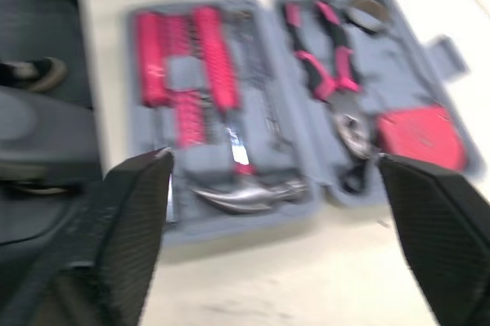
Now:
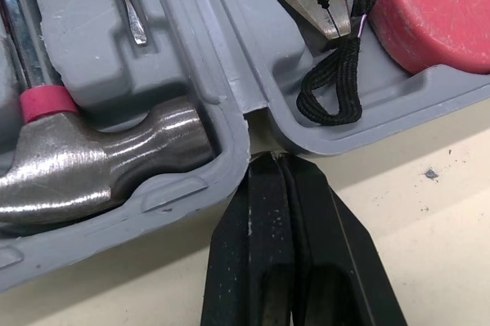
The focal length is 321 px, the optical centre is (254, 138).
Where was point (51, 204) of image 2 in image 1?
[249, 207]
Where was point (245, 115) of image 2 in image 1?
[322, 185]
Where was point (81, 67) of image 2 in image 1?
[260, 157]
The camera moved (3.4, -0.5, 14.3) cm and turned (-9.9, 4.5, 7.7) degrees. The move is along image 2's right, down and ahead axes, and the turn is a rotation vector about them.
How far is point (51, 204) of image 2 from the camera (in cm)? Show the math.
In image 1: (249, 207)
Lens distortion: small
With the camera's turn undone = (249, 207) rotated by (9.9, -4.5, -7.7) degrees = (230, 152)
Disparity in x = 230 − 51 = 179 px
Pixels from centre = 230 − 254 = -24 px
Depth = (focal length × move right − pixels from centre × move ahead) / disparity = (321 × 3.4 − (-24) × 14.3) / 179 = (1091.4 − (-343.2)) / 179 = 1434.6 / 179 = 8.0 cm
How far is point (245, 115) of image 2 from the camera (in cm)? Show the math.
In image 1: (322, 185)
Lens distortion: small
With the camera's turn undone = (322, 185) rotated by (9.9, -4.5, -7.7) degrees = (297, 121)
Disparity in x = 297 − 245 = 52 px
Pixels from centre = 297 − 254 = 43 px
Depth = (focal length × move right − pixels from centre × move ahead) / disparity = (321 × 3.4 − 43 × 14.3) / 52 = (1091.4 − 614.9) / 52 = 476.5 / 52 = 9.2 cm
